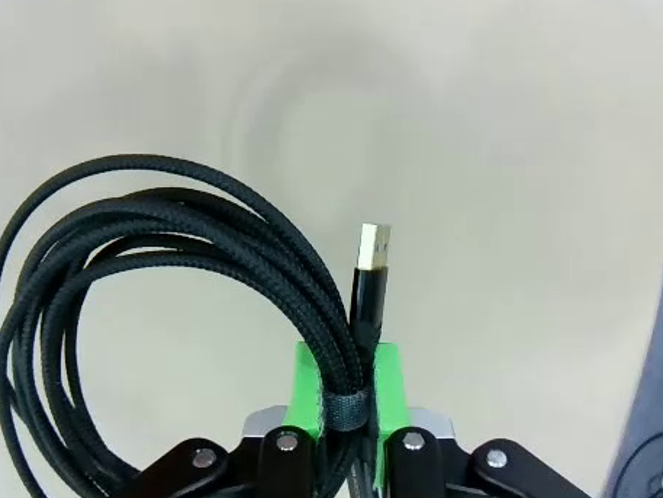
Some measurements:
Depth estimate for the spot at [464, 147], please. Around 0.309 m.
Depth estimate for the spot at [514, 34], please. Around 0.299 m.
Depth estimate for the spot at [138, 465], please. Around 0.333 m.
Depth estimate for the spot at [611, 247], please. Around 0.319 m.
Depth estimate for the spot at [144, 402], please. Around 0.327 m.
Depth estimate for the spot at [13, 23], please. Around 0.291 m.
